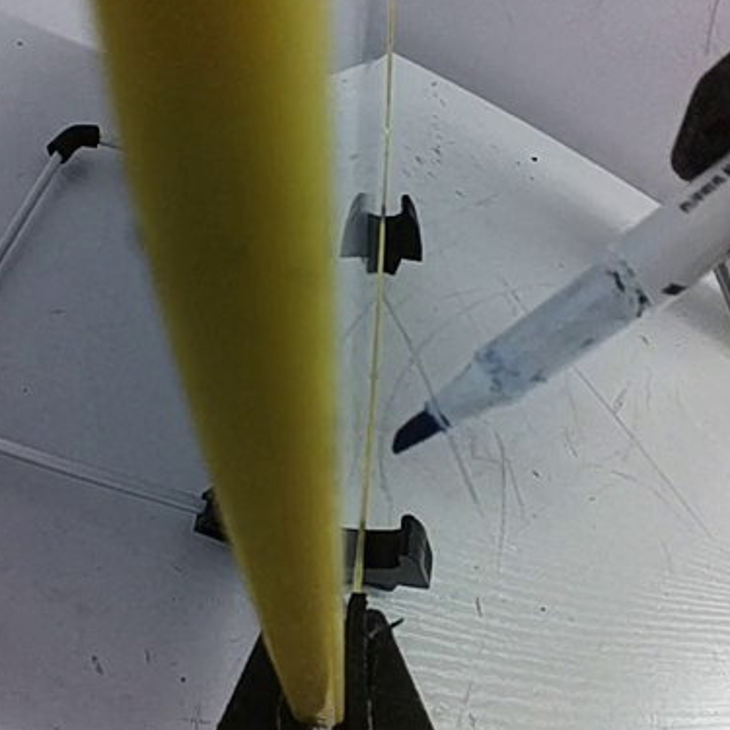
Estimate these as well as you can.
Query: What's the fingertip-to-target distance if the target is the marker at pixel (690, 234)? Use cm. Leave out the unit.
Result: 7.5
